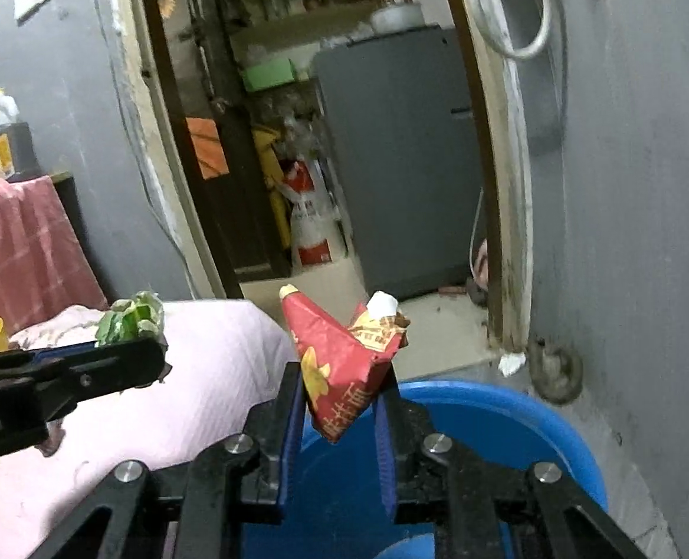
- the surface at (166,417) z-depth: 210 mm
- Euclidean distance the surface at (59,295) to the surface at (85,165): 293 mm
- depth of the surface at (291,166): 1584 mm
